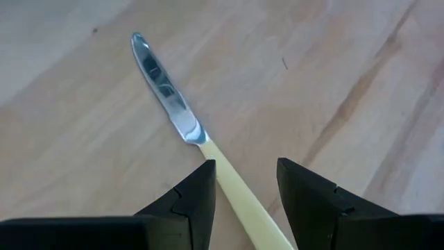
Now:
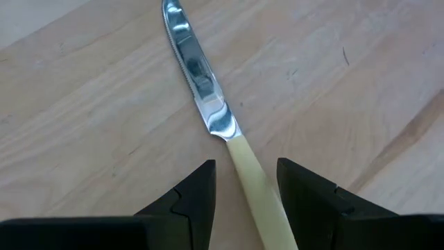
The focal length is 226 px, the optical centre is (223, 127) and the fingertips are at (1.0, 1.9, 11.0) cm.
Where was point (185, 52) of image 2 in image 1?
[156, 81]
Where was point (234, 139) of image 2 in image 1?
[206, 144]
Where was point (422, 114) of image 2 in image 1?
[348, 100]
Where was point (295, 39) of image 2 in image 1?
[243, 56]
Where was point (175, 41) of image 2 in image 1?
[146, 72]
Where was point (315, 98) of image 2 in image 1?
[264, 99]
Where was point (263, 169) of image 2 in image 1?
[234, 167]
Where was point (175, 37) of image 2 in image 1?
[145, 69]
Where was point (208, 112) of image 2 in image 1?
[183, 126]
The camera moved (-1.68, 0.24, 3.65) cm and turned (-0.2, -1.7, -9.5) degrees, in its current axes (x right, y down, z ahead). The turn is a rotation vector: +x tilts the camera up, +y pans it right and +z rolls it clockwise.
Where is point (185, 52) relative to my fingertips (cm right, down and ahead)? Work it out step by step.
Same point in image 1: (156, 81)
Lens distortion: small
Corrected for the turn = (156, 81) rotated by (0.2, 1.7, 9.5) degrees = (172, 71)
Parallax in y = 71 − 52 = 19 px
Pixels from centre = 71 − 127 = -56 px
Depth = (focal length × move down − pixels from centre × move ahead) ÷ parallax = (226 × 0.24 − (-56) × 3.65) ÷ 19 = (54.24 − (-204.4)) ÷ 19 = 258.64 ÷ 19 = 13.6 cm
Right of the camera = (x − centre x) × depth ÷ focal length = (185 − 223) × 13.6 ÷ 226 = -2.3 cm
Down from the camera = (y − centre y) × depth ÷ focal length = (52 − 127) × 13.6 ÷ 226 = -4.5 cm
Offset = (right, down, depth) − fingertips = (-2.3, -4.5, 13.6) − (1.0, 1.9, 11.0) = (-3.3, -6.4, 2.6) cm
Between the fingers? no
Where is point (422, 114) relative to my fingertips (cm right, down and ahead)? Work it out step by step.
Same point in image 1: (348, 100)
Lens distortion: small
Corrected for the turn = (348, 100) rotated by (0.2, 1.7, 9.5) degrees = (360, 121)
Parallax in x = 360 − 422 = -62 px
Pixels from centre = 360 − 223 = 137 px
Depth = (focal length × move right − pixels from centre × move ahead) ÷ parallax = (226 × (-1.68) − 137 × 3.65) ÷ (-62) = (-379.68 − 500.05) ÷ (-62) = -879.73 ÷ (-62) = 14.2 cm
Right of the camera ≈ 12.7 cm
Down from the camera ≈ -0.8 cm
Offset = (right, down, depth) − fingertips = (12.7, -0.8, 14.2) − (1.0, 1.9, 11.0) = (11.7, -2.7, 3.2) cm
Between the fingers? no
